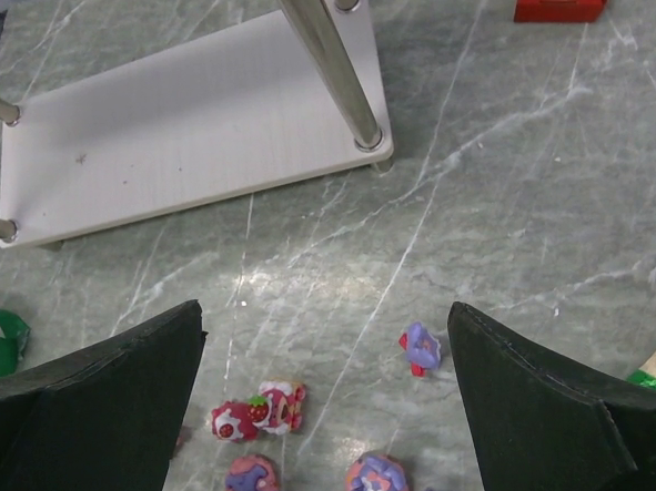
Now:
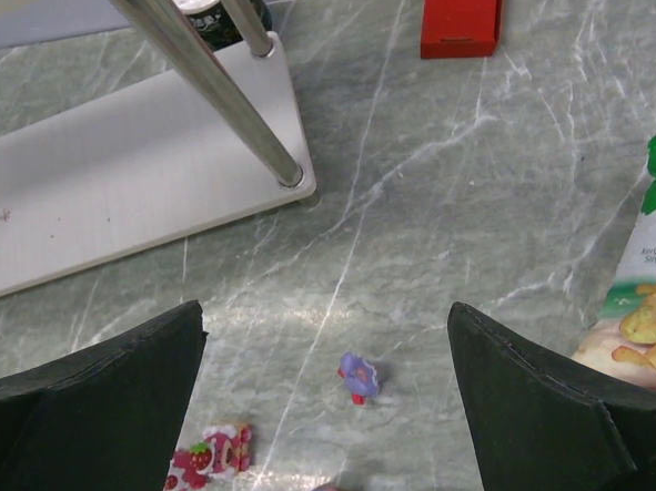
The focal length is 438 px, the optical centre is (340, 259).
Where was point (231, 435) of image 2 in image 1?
[287, 392]
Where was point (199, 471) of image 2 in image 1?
[255, 423]
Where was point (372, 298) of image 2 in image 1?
[439, 271]
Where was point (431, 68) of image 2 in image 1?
[524, 32]
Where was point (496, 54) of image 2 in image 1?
[600, 21]
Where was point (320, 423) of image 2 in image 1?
[375, 391]
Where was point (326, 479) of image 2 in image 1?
[377, 446]
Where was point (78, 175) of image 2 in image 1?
[152, 123]
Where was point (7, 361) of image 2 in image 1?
[74, 300]
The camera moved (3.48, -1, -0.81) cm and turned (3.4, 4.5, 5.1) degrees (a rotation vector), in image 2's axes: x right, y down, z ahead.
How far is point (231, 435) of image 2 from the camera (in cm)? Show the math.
Same point in image 1: (287, 392)
Lens distortion: small
With the camera's turn undone = (287, 392) rotated by (-3.4, -4.5, -5.1) degrees = (264, 429)
Shift in x = 264 - 231 = 33 px
Pixels from centre = 264 - 340 = -76 px
Depth = (focal length × move right - pixels from centre × move ahead) / shift = (438 × 3.48 - (-76) × (-0.81)) / 33 = (1524.24 - 61.56) / 33 = 1462.68 / 33 = 44.3 cm
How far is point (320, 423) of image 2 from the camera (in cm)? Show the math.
Same point in image 1: (375, 391)
Lens distortion: small
With the camera's turn undone = (375, 391) rotated by (-3.4, -4.5, -5.1) degrees = (354, 417)
Shift in x = 354 - 320 = 34 px
Pixels from centre = 354 - 340 = 14 px
Depth = (focal length × move right - pixels from centre × move ahead) / shift = (438 × 3.48 - 14 × (-0.81)) / 34 = (1524.24 - (-11.34)) / 34 = 1535.58 / 34 = 45.2 cm
